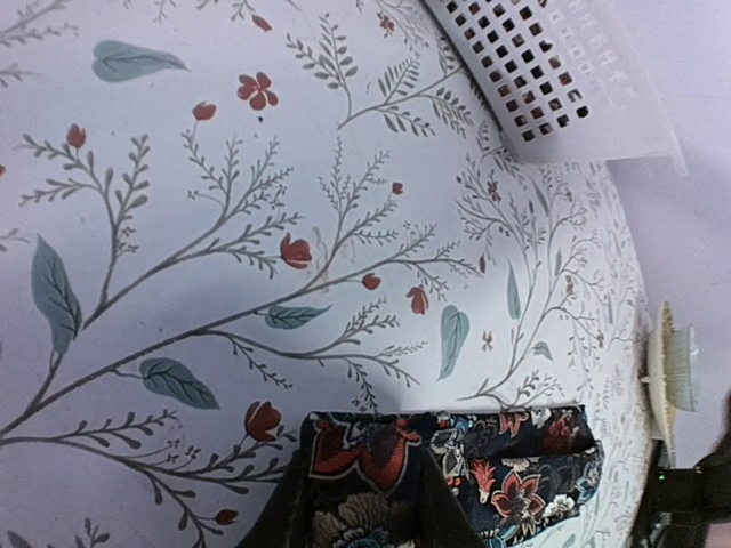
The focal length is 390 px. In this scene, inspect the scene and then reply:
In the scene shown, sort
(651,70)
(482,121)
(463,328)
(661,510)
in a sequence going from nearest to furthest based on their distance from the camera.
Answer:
(463,328) < (482,121) < (661,510) < (651,70)

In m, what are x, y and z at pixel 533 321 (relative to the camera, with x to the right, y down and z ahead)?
(0.100, 0.031, 0.211)

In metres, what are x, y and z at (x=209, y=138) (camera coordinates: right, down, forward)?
(-0.048, -0.041, 0.111)

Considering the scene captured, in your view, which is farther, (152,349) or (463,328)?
(463,328)

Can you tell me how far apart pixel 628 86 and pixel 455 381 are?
6.51 inches

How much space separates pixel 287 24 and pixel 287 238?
96 millimetres

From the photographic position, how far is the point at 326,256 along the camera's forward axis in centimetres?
13.0

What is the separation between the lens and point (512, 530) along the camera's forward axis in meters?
0.14

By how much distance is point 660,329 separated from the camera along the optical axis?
360 millimetres

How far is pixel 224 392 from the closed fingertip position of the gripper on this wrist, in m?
0.04

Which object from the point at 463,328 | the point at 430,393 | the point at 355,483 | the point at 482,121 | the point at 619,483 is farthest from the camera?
the point at 619,483

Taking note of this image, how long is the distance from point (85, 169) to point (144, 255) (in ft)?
0.10

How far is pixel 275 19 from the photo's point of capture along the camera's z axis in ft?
0.45

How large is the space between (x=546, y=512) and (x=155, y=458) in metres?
0.17

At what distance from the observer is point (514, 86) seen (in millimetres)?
200

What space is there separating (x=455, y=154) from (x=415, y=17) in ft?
0.33

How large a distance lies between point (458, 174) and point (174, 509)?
0.610ft

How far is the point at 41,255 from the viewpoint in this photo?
75 mm

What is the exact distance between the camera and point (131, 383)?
0.08 m

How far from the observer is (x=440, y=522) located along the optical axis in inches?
2.40

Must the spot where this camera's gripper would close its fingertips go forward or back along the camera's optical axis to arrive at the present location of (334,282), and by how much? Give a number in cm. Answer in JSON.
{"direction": "forward", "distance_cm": 3.6}

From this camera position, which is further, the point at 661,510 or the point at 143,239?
the point at 661,510

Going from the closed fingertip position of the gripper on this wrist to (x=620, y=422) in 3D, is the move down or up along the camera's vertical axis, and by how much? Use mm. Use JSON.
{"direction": "down", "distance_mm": 97}

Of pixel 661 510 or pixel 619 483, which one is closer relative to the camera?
pixel 619 483

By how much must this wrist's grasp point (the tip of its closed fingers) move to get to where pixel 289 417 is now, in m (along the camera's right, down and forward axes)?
(-0.022, -0.007, 0.015)

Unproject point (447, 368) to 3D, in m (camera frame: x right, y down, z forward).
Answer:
(0.035, 0.041, 0.156)

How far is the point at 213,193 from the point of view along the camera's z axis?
0.11 meters
